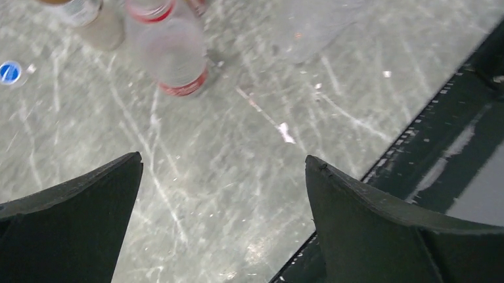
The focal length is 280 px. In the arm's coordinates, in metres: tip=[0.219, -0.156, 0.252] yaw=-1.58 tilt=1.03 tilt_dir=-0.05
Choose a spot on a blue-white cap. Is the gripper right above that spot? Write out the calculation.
Blue-white cap: pixel (9, 71)
Going straight down, the gripper lands at: (218, 164)
Gap right in the picture ≈ -0.286 m
Gap up in the picture ≈ 0.122 m
Picture right, in the arm's axes = (cos(yaw), sin(yaw)) = (cos(-1.58), sin(-1.58)) = (-0.009, -1.000)
Picture up, in the arm's axes = (-sin(yaw), cos(yaw)) = (1.000, -0.009)
Move = gap right * picture right + gap up * picture up = -0.286 * (-0.009, -1.000) + 0.122 * (1.000, -0.009) = (0.125, 0.285) m
Target = tip + move = (0.219, -0.156) + (0.125, 0.285) = (0.344, 0.129) m
Length of the move = sqrt(0.125^2 + 0.285^2) = 0.311 m
Lined up (within 0.02 m)? 0.311 >= 0.02, so no
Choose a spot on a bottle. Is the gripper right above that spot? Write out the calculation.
Bottle: pixel (164, 28)
Going straight down, the gripper lands at: (218, 164)
Gap right in the picture ≈ -0.040 m
Gap up in the picture ≈ 0.090 m
Picture right, in the arm's axes = (cos(yaw), sin(yaw)) = (cos(-1.58), sin(-1.58)) = (-0.009, -1.000)
Picture up, in the arm's axes = (-sin(yaw), cos(yaw)) = (1.000, -0.009)
Move = gap right * picture right + gap up * picture up = -0.040 * (-0.009, -1.000) + 0.090 * (1.000, -0.009) = (0.090, 0.039) m
Target = tip + move = (0.219, -0.156) + (0.090, 0.039) = (0.309, -0.117) m
Length of the move = sqrt(0.090^2 + 0.039^2) = 0.098 m
Lined up (within 0.02 m)? 0.098 >= 0.02, so no
